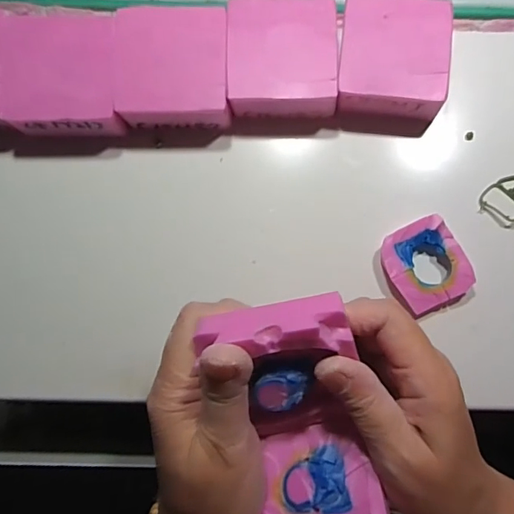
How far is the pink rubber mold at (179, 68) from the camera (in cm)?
30.0
